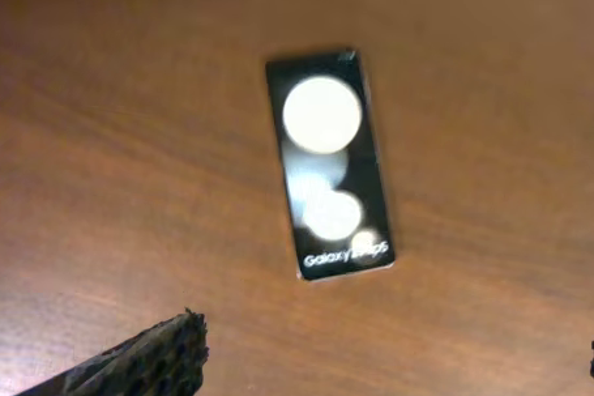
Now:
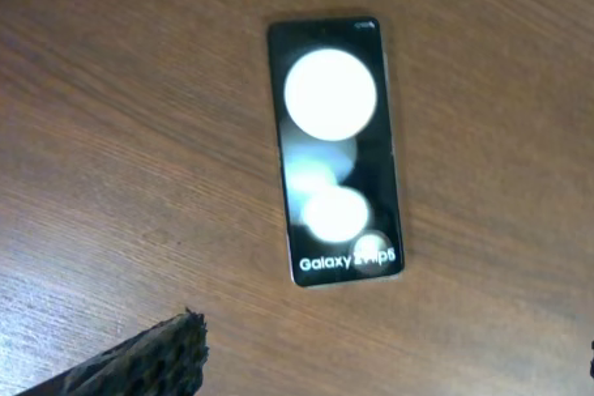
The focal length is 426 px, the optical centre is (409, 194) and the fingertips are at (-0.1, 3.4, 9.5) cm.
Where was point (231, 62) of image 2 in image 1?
[236, 94]
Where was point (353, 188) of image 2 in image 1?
[347, 191]
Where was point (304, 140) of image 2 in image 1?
[303, 154]
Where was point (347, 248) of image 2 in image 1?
[345, 244]
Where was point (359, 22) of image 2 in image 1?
[342, 56]
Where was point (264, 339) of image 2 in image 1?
[276, 331]
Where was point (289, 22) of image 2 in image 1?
[282, 59]
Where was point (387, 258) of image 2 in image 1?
[380, 250]
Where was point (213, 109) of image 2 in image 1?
[222, 134]
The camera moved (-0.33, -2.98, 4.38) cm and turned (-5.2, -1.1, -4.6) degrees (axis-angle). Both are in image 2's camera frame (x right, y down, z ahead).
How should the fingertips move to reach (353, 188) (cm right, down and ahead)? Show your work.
Same point in image 1: (347, 191)
Lens distortion: small
With the camera's turn undone = (347, 191) rotated by (5.2, 1.1, 4.6) degrees = (357, 148)
Shift in y = 148 - 188 = -40 px
Pixels from centre = 148 - 194 = -46 px
Depth = (focal length · move down - pixels from centre · move ahead) / shift = (426 · (-2.98) - (-46) · 4.38) / (-40) = (-1269.48 - (-201.48)) / (-40) = -1068 / (-40) = 26.7 cm
Right of the camera = (x - centre x) · depth / focal length = (353 - 409) · 26.7 / 426 = -3.5 cm
Down from the camera = (y - centre y) · depth / focal length = (188 - 194) · 26.7 / 426 = -0.4 cm
From the fingertips = (right, down, depth) - fingertips = (-3.5, -0.4, 26.7) - (-0.1, 3.4, 9.5) = (-3.4, -3.8, 17.2) cm
Between the fingers? no
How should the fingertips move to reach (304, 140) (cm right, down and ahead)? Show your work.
Same point in image 1: (303, 154)
Lens distortion: small
With the camera's turn undone = (303, 154) rotated by (5.2, 1.1, 4.6) degrees = (315, 107)
Shift in y = 107 - 140 = -33 px
Pixels from centre = 107 - 194 = -87 px
Depth = (focal length · move down - pixels from centre · move ahead) / shift = (426 · (-2.98) - (-87) · 4.38) / (-33) = (-1269.48 - (-381.06)) / (-33) = -888.42 / (-33) = 26.9 cm
Right of the camera = (x - centre x) · depth / focal length = (304 - 409) · 26.9 / 426 = -6.6 cm
Down from the camera = (y - centre y) · depth / focal length = (140 - 194) · 26.9 / 426 = -3.4 cm
From the fingertips = (right, down, depth) - fingertips = (-6.6, -3.4, 26.9) - (-0.1, 3.4, 9.5) = (-6.5, -6.8, 17.4) cm
Between the fingers? no
